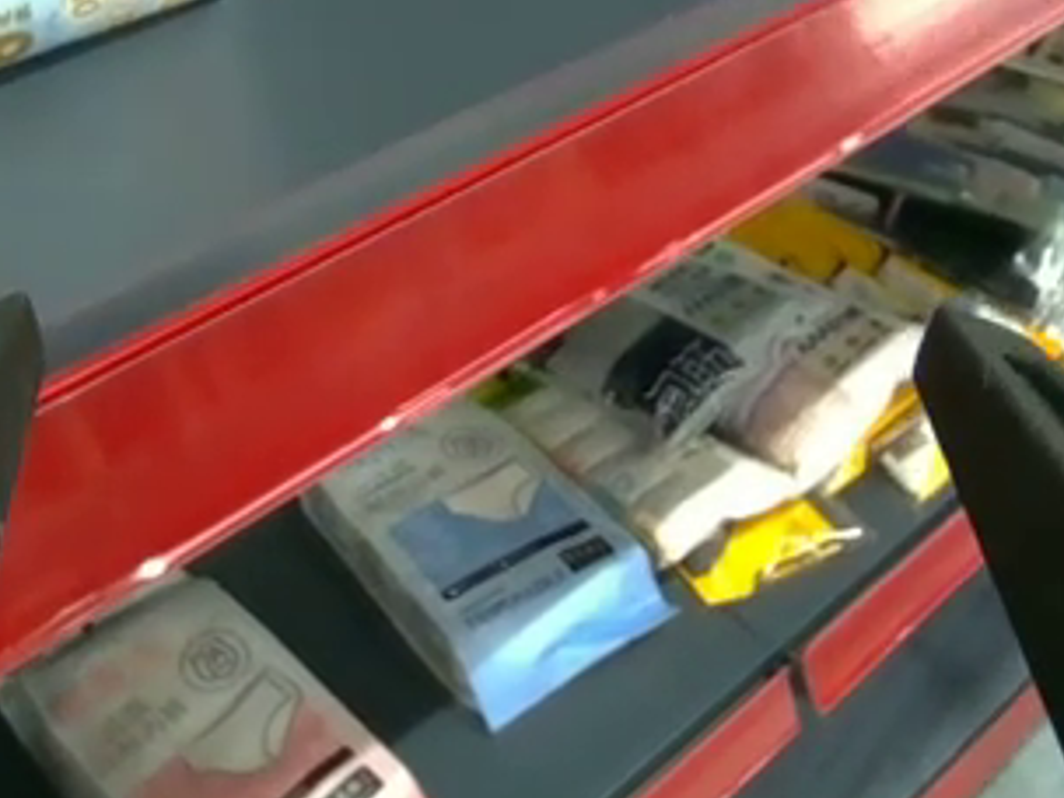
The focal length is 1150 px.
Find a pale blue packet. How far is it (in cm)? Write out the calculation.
Pixel: (509, 572)
Endpoints: (401, 625), (573, 487)
Span in the image = √((573 - 401)² + (625 - 487)²) = 221 px
Physical span ≈ 12.1 cm
Distance from the camera = focal length · physical span / span in the image = 1150 · 12.1 / 221 = 63.0 cm
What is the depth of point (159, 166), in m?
0.222
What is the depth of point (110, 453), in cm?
19.5
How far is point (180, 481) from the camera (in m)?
0.202
